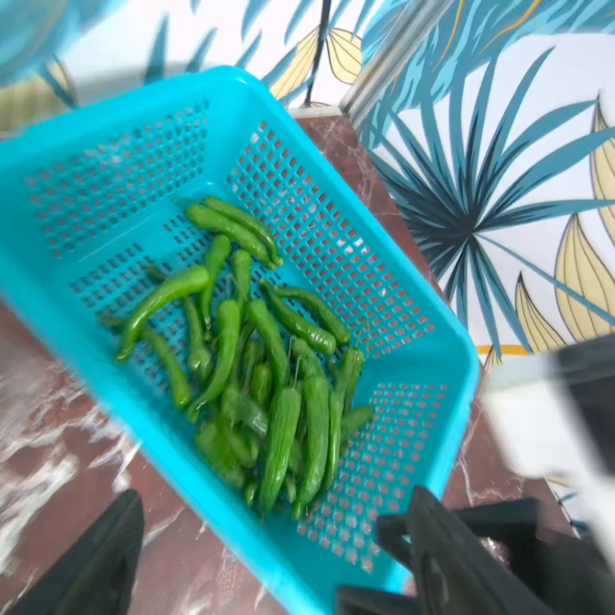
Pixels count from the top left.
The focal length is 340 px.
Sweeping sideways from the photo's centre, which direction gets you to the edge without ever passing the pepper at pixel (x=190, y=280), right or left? right
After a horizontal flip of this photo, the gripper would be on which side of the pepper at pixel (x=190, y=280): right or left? left
